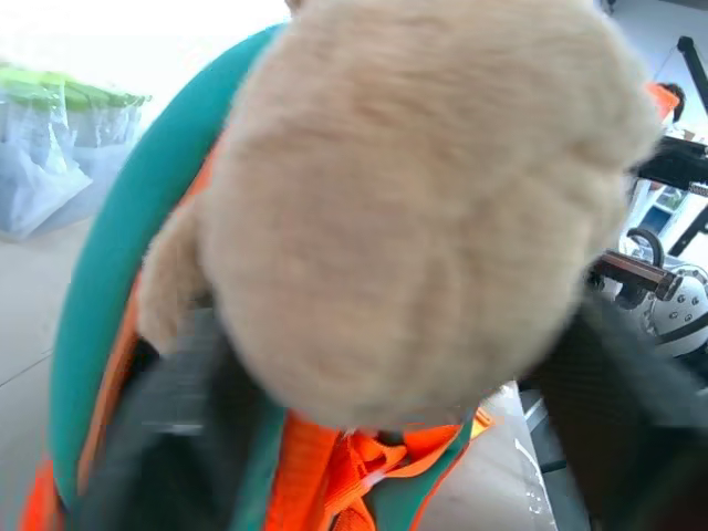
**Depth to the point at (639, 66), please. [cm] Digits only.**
7.1

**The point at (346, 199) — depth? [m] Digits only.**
0.059

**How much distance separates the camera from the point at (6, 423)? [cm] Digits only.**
24.3

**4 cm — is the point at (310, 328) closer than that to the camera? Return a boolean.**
False

